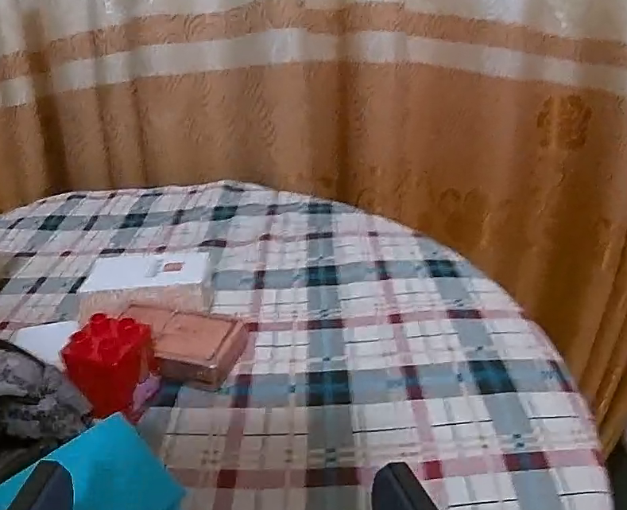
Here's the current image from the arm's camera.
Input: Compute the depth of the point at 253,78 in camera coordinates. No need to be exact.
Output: Approximately 46 cm
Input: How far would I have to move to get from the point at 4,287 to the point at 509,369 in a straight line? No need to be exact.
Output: Approximately 34 cm
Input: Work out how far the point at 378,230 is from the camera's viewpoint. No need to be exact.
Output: Approximately 37 cm
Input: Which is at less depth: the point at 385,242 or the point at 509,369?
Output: The point at 509,369
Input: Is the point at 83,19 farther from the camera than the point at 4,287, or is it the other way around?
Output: The point at 83,19
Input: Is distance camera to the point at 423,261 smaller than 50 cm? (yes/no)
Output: Yes
